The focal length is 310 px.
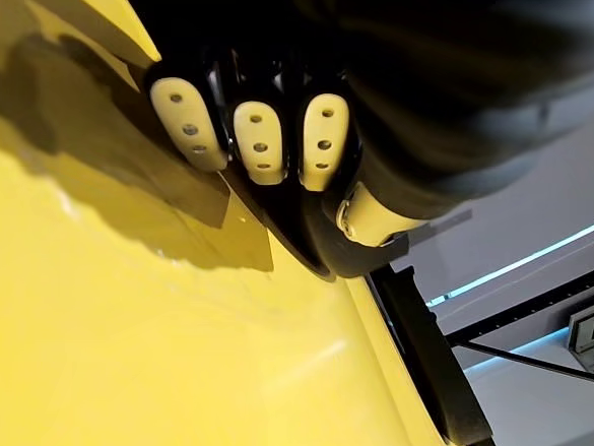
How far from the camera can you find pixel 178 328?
0.067m

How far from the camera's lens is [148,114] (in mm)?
97

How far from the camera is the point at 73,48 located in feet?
0.267

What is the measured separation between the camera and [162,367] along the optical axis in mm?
58

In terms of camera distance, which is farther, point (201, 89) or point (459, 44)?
point (201, 89)

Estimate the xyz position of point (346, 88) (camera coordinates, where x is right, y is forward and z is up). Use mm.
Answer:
(12, 71, 31)

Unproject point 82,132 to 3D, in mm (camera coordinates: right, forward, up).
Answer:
(-50, 74, 21)

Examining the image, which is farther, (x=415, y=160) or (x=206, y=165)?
(x=206, y=165)

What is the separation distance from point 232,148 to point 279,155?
1.6 centimetres

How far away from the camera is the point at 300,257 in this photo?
0.472 ft

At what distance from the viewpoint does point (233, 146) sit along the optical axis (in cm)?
9.4

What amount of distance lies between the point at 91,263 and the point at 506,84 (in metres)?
0.073

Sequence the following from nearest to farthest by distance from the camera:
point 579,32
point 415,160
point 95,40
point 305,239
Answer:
point 579,32 → point 415,160 → point 95,40 → point 305,239

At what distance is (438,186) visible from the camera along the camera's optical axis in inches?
2.52

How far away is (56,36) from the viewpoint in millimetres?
78

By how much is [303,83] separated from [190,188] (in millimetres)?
48

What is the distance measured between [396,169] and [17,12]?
94 millimetres

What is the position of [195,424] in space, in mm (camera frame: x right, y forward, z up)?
(-20, 62, -40)

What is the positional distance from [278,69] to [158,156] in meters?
0.044

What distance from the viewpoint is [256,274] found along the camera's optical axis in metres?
0.109

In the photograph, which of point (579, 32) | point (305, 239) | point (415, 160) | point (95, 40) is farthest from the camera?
point (305, 239)

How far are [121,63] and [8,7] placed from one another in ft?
0.092

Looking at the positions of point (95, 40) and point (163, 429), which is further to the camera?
point (95, 40)
